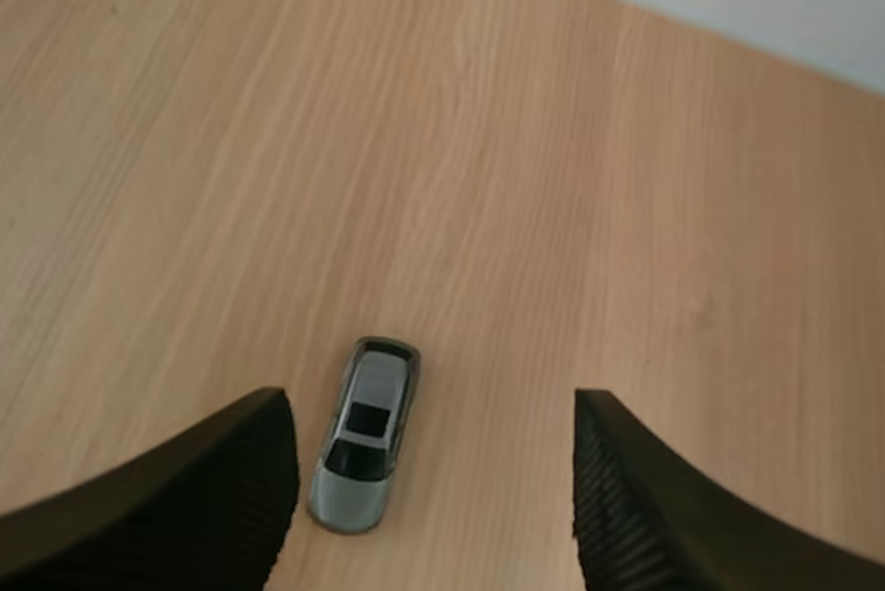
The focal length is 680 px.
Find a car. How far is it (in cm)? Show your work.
Position in the image: (354, 473)
Opposite edges: (337, 530), (393, 341)
Span in pixels = √((393 - 337)² + (530 - 341)²) = 197 px
Actual span ≈ 6.6 cm
Depth = focal length × actual span / span in pixels = 680 × 6.6 / 197 = 22.8 cm
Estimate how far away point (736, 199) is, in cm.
34.1
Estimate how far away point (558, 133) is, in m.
0.323
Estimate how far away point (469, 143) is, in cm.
30.7
